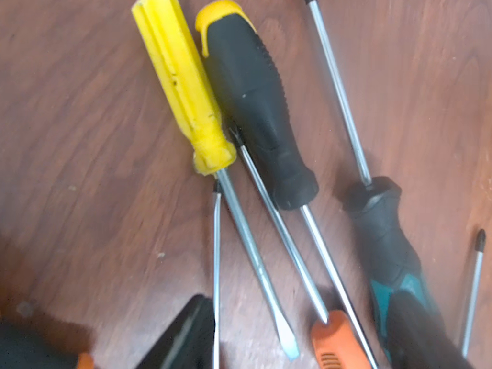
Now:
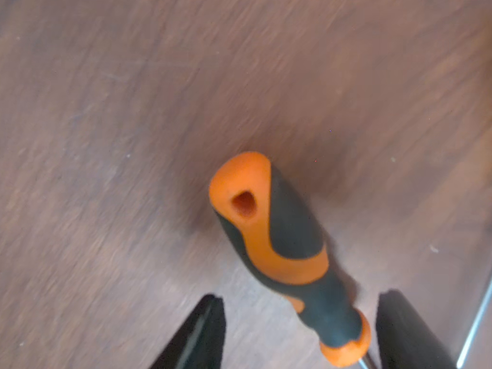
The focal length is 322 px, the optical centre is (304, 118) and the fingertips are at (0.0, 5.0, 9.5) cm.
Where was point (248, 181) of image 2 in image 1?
out of view
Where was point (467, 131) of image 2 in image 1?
[146, 134]
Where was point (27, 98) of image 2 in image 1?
out of view
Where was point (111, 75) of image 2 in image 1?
out of view
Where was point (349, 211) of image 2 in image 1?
[41, 259]
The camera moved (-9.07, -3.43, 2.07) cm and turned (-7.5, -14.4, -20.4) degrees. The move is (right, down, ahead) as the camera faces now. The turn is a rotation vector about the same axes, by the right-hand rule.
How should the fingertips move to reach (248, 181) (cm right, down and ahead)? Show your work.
Match in image 1: out of view, so can't triangulate
Depth ≈ 9.2 cm
Right of the camera = (x − centre x) × depth / focal length = (248 − 304) × 9.2 / 322 = -1.6 cm
Down from the camera = (y − centre y) × depth / focal length = (181 − 118) × 9.2 / 322 = 1.8 cm
From the fingertips = (right, down, depth) − fingertips = (-1.6, 1.8, 9.2) − (0.0, 5.0, 9.5) = (-1.6, -3.2, -0.3) cm
Between the fingers? no
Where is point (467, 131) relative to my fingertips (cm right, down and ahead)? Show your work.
Match in image 1: (146, 134)
Lens distortion: small
With the camera's turn undone = (146, 134) rotated by (7.5, 14.4, 20.4) degrees = (246, 54)
Parallax in x = 246 − 467 = -221 px
Pixels from centre = 246 − 304 = -58 px
Depth = (focal length × move right − pixels from centre × move ahead) / parallax = (322 × (-9.07) − (-58) × 2.07) / (-221) = (-2920.54 − (-120.06)) / (-221) = -2800.48 / (-221) = 12.7 cm
Right of the camera = (x − centre x) × depth / focal length = (467 − 304) × 12.7 / 322 = 6.4 cm
Down from the camera = (y − centre y) × depth / focal length = (131 − 118) × 12.7 / 322 = 0.5 cm
From the fingertips = (right, down, depth) − fingertips = (6.4, 0.5, 12.7) − (0.0, 5.0, 9.5) = (6.4, -4.5, 3.2) cm
Between the fingers? no
